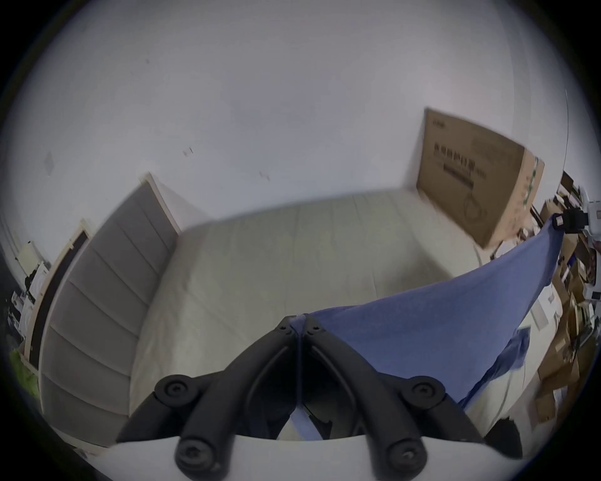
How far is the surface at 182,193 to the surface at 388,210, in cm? 105.1 cm
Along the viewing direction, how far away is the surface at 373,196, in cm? 88.6 cm
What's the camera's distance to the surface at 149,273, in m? 0.578 m
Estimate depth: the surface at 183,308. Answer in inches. 20.3 in
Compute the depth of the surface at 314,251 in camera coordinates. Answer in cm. 64.5 cm
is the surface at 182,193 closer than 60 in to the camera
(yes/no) yes
